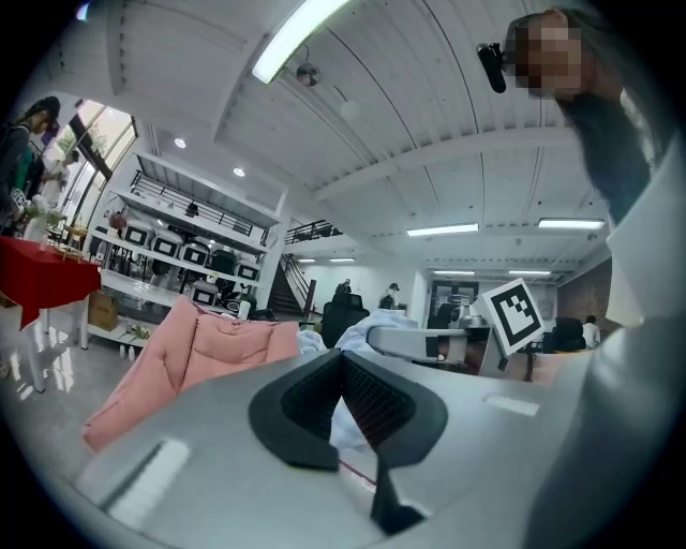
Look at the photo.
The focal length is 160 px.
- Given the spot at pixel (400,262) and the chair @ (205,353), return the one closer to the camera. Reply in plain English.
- Looks like the chair @ (205,353).
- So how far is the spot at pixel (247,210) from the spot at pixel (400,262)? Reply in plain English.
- Somewhere around 4.28 m.
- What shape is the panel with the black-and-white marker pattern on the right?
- It is square.
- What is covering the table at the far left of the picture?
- It is a red tablecloth.
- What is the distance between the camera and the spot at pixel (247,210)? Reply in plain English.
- Roughly 1.86 m.
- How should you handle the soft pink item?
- Grip a fold and lift gently.
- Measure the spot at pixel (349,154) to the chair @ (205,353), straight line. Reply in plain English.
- Estimated: 2.59 m.
